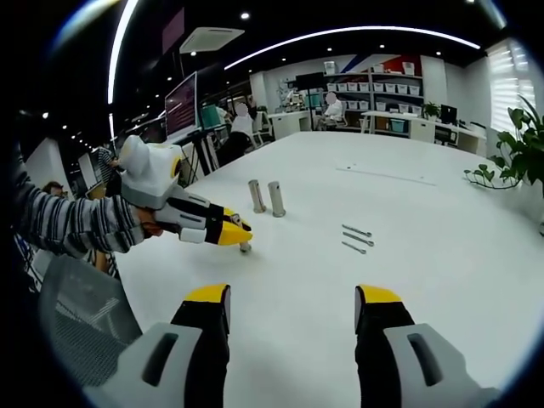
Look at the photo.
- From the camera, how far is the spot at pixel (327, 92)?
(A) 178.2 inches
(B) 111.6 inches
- A
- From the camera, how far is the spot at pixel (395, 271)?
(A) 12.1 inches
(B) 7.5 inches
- B
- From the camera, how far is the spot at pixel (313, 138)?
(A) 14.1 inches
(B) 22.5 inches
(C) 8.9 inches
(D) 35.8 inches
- D
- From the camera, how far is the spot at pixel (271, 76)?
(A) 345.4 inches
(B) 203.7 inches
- B
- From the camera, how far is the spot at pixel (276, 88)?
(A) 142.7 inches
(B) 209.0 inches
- B
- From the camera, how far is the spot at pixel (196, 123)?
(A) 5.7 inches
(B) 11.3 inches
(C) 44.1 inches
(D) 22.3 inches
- D
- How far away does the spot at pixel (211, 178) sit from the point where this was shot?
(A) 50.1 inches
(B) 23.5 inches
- B
